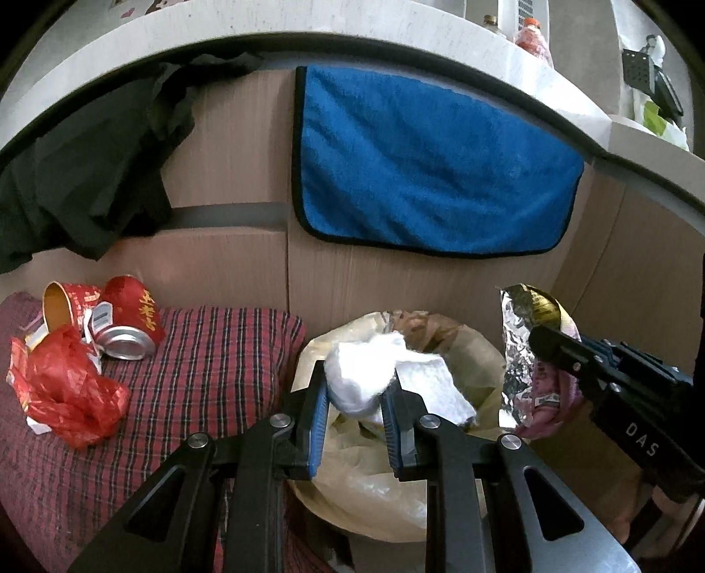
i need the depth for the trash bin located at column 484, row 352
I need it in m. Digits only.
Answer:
0.273
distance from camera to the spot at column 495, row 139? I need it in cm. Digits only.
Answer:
20.8
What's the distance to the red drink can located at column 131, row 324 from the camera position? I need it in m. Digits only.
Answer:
0.187
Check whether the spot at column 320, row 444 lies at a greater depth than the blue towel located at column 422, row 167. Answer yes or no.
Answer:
No.
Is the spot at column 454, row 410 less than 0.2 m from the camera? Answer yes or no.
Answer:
Yes.
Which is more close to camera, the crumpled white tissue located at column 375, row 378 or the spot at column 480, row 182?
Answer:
crumpled white tissue located at column 375, row 378
